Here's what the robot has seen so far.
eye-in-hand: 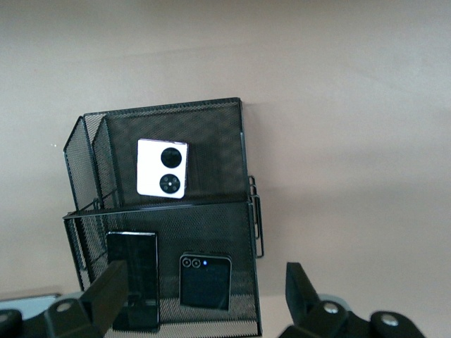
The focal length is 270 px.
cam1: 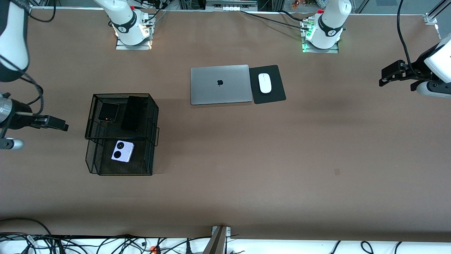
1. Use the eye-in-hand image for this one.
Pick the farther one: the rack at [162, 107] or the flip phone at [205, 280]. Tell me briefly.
The rack is more distant.
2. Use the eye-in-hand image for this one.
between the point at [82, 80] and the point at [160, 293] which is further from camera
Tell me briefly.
That would be the point at [82, 80].
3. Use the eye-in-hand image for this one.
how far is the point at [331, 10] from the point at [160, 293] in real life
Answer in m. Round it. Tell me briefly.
~0.52 m
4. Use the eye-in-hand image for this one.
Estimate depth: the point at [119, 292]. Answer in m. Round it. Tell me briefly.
I'd estimate 0.14 m.
